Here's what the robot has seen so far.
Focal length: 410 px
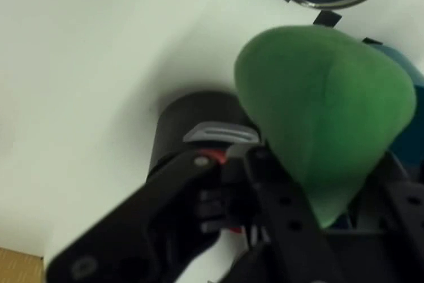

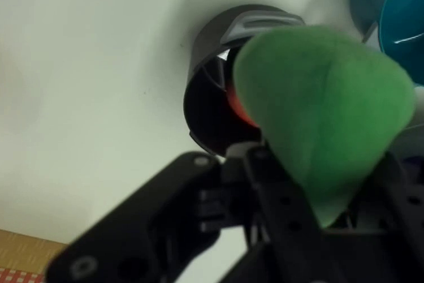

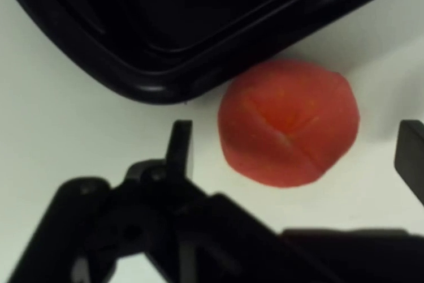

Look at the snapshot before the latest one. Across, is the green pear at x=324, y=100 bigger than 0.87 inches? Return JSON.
{"estimate": true}

